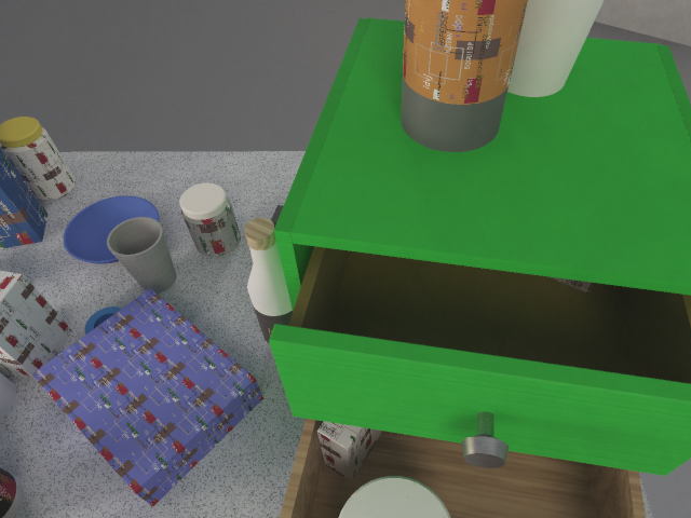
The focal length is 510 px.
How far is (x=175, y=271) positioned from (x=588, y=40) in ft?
2.057

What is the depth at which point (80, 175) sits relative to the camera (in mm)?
942

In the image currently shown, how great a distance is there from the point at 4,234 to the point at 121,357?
1.121 ft

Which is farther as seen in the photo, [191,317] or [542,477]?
[191,317]

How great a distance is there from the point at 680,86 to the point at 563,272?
0.785ft

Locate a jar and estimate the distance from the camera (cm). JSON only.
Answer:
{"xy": [209, 219], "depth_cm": 74.3}

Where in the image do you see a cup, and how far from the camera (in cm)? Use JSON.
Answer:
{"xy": [147, 262], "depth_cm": 70.7}

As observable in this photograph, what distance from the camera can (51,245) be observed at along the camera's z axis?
0.838 metres

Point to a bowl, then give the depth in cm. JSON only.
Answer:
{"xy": [98, 225], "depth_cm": 84.9}

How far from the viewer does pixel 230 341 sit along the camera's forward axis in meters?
0.710

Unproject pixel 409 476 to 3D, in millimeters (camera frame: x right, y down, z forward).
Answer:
(58, 195, 454)

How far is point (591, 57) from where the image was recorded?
439 mm

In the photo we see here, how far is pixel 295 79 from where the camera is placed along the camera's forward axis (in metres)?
2.379

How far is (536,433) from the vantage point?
1.031 feet

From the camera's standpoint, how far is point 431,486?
17.60 inches

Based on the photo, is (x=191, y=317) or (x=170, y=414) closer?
(x=170, y=414)

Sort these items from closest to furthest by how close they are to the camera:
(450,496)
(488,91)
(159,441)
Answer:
1. (488,91)
2. (450,496)
3. (159,441)

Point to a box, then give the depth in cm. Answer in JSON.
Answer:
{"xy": [0, 321], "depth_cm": 61.5}

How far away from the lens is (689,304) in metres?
0.310

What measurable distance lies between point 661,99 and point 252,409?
548 millimetres

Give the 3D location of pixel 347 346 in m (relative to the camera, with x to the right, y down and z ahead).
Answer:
(0.001, 0.049, 0.283)
